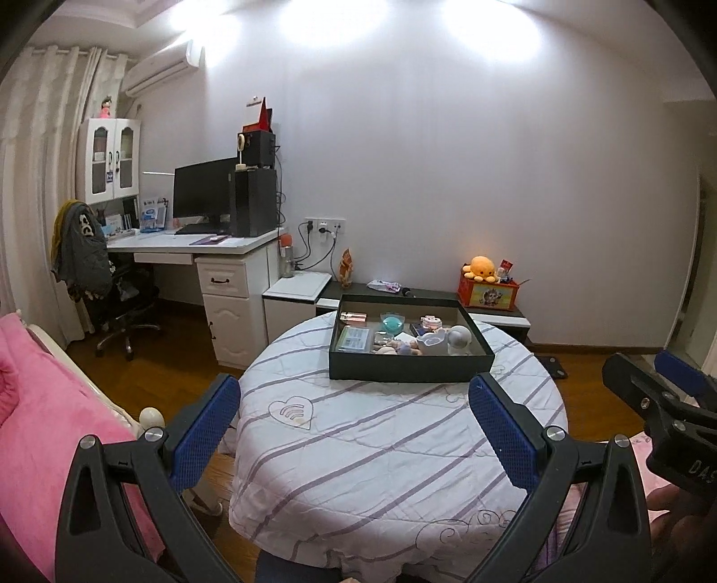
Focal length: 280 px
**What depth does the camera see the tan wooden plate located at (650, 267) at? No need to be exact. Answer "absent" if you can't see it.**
absent

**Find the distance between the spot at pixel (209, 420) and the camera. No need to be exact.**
From where the picture was taken, the spot at pixel (209, 420) is about 80 mm away.

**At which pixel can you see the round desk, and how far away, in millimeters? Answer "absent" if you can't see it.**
(359, 449), 307 mm

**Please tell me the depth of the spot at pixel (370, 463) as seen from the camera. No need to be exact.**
The spot at pixel (370, 463) appears at a camera distance of 285 mm.

